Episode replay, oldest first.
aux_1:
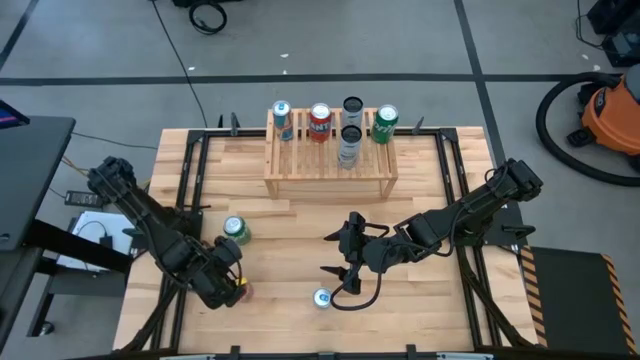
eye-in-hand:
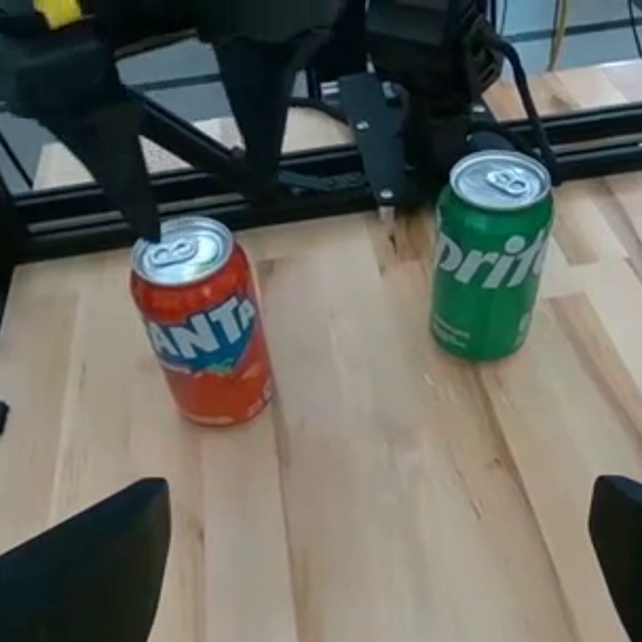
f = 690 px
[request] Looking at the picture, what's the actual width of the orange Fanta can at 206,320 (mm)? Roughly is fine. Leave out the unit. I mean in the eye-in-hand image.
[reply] 65
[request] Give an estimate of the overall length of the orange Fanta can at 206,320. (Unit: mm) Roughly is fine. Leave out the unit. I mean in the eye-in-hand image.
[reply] 131
